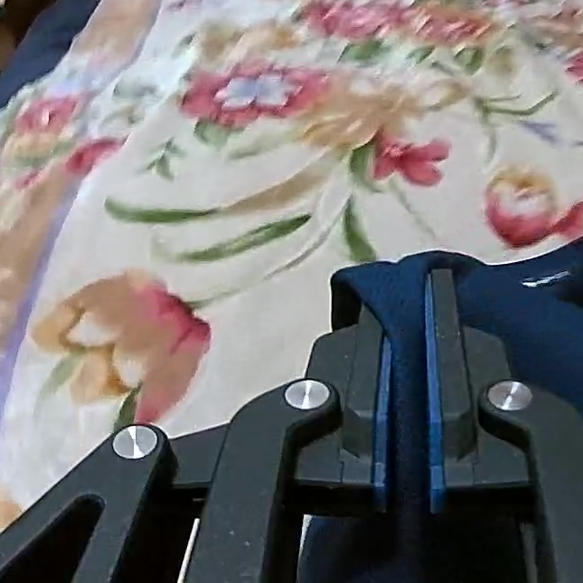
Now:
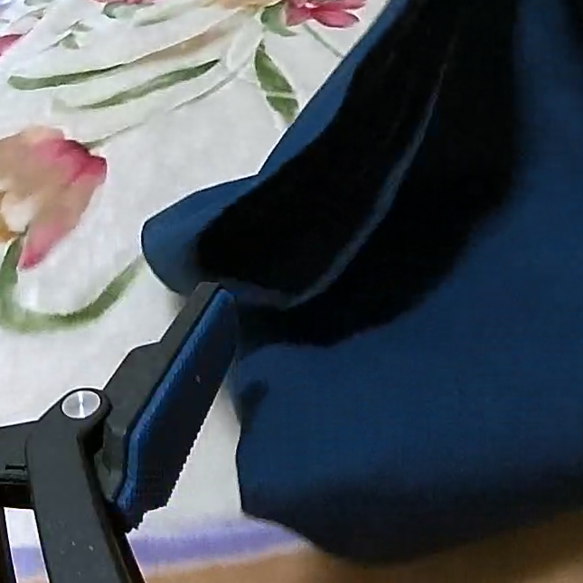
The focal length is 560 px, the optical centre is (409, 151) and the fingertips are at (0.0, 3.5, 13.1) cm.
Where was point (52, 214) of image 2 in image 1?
[163, 377]
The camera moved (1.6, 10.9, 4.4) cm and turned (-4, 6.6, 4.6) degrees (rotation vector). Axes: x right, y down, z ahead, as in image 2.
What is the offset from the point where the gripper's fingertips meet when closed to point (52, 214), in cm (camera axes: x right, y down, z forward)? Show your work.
Match in image 1: (163, 377)
Lens distortion: too large to triangulate
Estimated depth ≈ 28.3 cm
Right of the camera ≈ -21.3 cm
Down from the camera ≈ 3.8 cm
From the fingertips = (right, down, depth) − fingertips = (-21.3, 3.8, 28.3) − (0.0, 3.5, 13.1) = (-21.3, 0.3, 15.2) cm
If I closed now, would that point be between the fingertips? no
